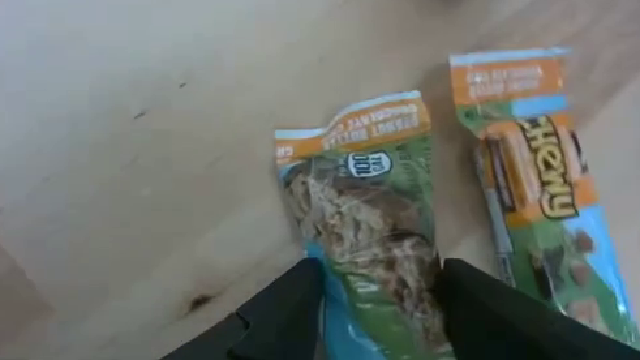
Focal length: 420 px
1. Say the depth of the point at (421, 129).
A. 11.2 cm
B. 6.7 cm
A. 11.2 cm
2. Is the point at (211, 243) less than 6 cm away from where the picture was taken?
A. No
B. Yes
A. No
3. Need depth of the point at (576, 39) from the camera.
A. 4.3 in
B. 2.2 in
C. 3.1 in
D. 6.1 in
D. 6.1 in
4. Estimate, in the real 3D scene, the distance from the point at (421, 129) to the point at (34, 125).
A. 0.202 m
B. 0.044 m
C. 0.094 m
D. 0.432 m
C. 0.094 m
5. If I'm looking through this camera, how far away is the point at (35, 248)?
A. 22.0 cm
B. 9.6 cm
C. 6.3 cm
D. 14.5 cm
B. 9.6 cm
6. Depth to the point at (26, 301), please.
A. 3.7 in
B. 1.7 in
A. 3.7 in
